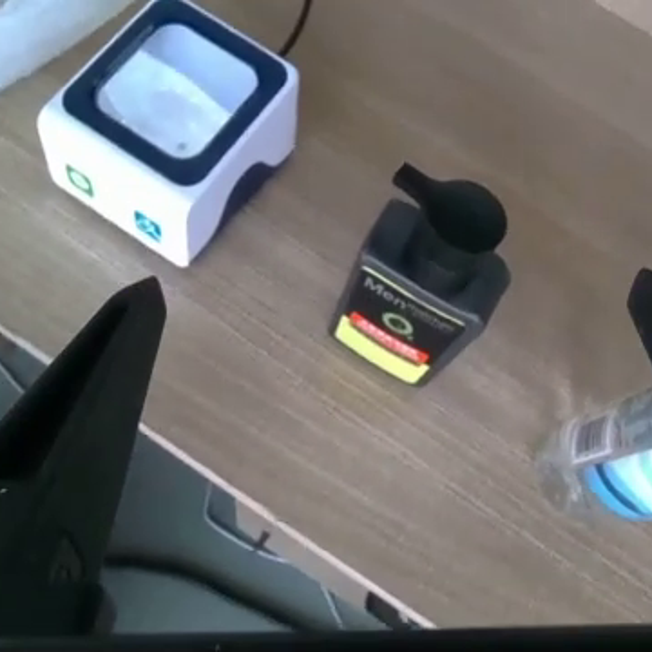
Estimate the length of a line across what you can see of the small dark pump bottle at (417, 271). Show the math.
Real span ≈ 6.2 cm
Endpoints: (362, 247), (494, 306)
Apparent span = sqrt((494 - 362)^2 + (306 - 247)^2) = 145 px
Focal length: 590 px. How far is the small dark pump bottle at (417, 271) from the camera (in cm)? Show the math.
Depth = focal length * real span / apparent span = 590 * 6.2 / 145 = 25.2 cm
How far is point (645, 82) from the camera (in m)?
0.447
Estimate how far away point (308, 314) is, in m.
0.340
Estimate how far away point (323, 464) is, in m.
0.311
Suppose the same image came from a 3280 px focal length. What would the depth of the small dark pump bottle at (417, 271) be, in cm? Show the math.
Depth = focal length * real span / apparent span = 3280 * 6.2 / 145 = 140.2 cm
